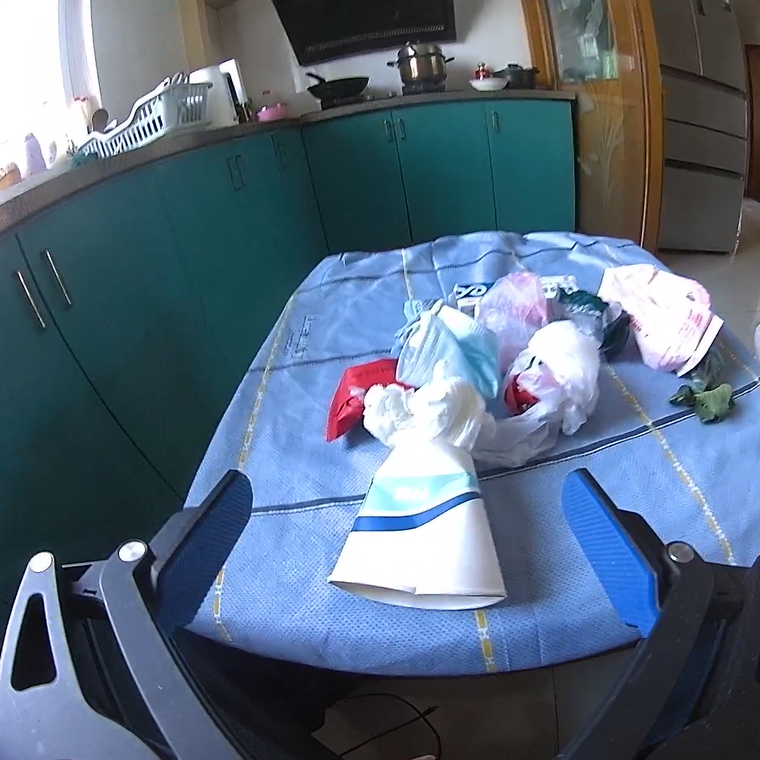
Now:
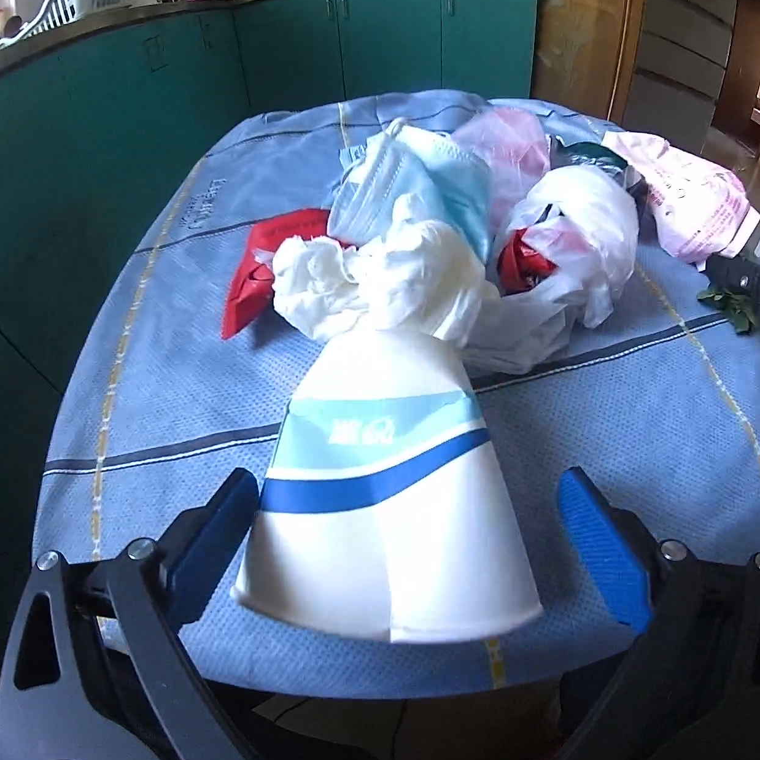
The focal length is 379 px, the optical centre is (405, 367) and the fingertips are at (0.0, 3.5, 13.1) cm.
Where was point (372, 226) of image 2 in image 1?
[423, 376]
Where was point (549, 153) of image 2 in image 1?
[549, 306]
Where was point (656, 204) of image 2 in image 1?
[637, 330]
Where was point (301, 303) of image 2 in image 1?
[381, 424]
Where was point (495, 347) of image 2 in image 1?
[498, 450]
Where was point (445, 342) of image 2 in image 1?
[460, 448]
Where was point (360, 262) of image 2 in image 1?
[415, 402]
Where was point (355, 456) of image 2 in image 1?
[406, 505]
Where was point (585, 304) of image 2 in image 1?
[563, 419]
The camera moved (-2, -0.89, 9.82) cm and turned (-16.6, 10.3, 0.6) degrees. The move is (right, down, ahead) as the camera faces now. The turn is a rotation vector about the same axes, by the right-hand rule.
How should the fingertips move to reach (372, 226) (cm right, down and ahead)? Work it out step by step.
In image 1: (423, 376)
Lens distortion: too large to triangulate
Estimated depth ≈ 14.5 cm
Right of the camera ≈ -1.4 cm
Down from the camera ≈ -5.7 cm
From the fingertips = (right, down, depth) - fingertips = (-1.4, -5.7, 14.5) - (0.0, 3.5, 13.1) = (-1.4, -9.2, 1.4) cm
Between the fingers? no
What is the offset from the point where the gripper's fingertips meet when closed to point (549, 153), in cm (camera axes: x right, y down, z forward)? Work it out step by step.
In image 1: (549, 306)
Lens distortion: too large to triangulate
Estimated depth ≈ 18.1 cm
Right of the camera ≈ 8.3 cm
Down from the camera ≈ -12.4 cm
From the fingertips = (right, down, depth) - fingertips = (8.3, -12.4, 18.1) - (0.0, 3.5, 13.1) = (8.3, -15.9, 5.0) cm
Between the fingers? no
